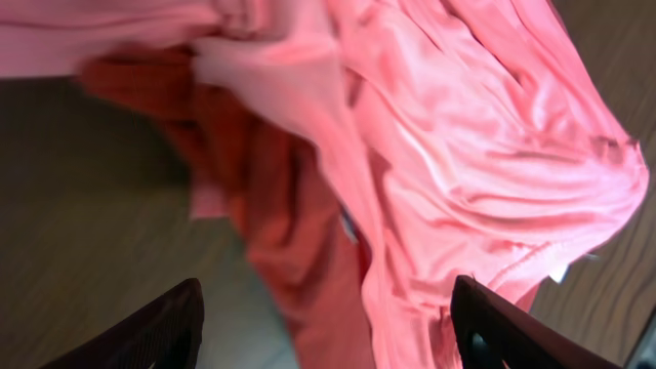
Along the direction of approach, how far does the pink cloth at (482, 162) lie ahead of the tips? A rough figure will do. Close to 14 cm.
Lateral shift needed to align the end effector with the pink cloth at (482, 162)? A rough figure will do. Just about 10 cm to the right.
